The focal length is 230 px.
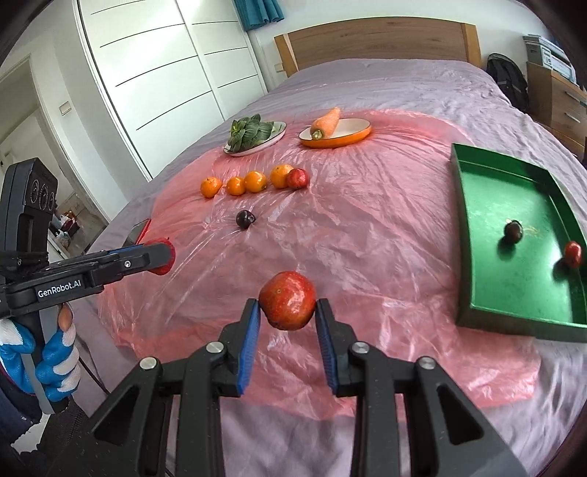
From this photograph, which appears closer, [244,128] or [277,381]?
[277,381]

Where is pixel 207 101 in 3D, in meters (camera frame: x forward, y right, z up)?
(1.209, -0.522, 0.956)

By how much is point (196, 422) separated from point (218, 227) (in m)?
0.312

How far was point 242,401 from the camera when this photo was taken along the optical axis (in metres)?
0.153

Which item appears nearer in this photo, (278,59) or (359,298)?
(359,298)

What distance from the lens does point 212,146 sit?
0.675m

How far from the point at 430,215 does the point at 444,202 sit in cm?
4.0

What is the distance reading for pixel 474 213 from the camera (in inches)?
8.18

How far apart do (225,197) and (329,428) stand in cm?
38.1

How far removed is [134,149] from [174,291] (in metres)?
1.046

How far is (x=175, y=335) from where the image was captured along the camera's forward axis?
21.8 centimetres

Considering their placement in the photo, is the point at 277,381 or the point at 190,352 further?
the point at 190,352

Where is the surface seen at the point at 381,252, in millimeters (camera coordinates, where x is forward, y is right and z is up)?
(210, 94, -6)

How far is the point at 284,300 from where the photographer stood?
0.362 feet

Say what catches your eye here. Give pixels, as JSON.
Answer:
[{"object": "green tray", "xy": [520, 278]}]

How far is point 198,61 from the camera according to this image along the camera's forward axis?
3.377ft

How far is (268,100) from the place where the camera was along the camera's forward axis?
102.7 centimetres

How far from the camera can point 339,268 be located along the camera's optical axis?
214 mm
